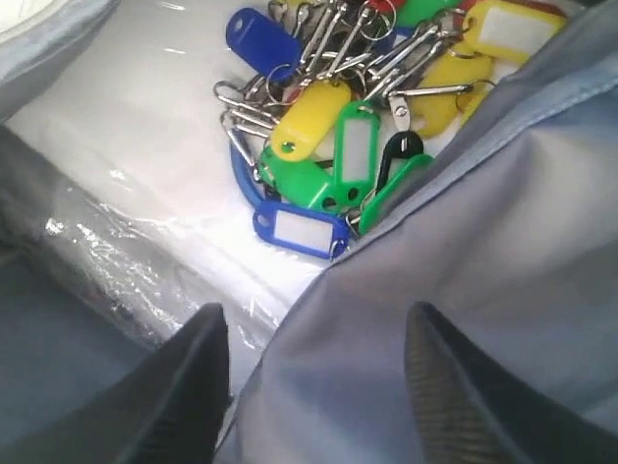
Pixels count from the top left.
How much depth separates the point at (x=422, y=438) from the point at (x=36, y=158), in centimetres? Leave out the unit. 13.9
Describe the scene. A pile of colourful plastic tags with metal clips and rings lies on a pale surface near the top of the view. Grey fabric covers much of the right and bottom, and a strip of shiny clear plastic runs along the left. Two blurry dark shapes, likely the gripper's fingers, reach in from the bottom edge.
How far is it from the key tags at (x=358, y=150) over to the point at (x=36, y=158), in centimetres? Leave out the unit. 16.2
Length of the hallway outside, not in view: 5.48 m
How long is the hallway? 5.48 m
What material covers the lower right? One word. Fabric
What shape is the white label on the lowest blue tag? It is roughly rectangular.
